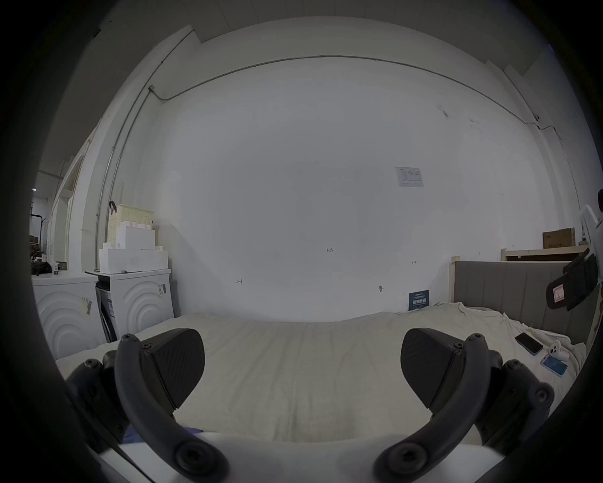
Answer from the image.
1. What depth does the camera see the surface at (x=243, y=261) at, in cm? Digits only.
121.6
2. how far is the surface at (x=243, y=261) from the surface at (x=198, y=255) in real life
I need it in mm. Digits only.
415
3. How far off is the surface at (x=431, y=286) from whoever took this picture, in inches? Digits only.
42.1
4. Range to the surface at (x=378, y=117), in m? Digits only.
1.188
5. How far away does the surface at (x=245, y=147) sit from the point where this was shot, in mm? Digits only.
1285
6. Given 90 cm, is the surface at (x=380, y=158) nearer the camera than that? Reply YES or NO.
NO
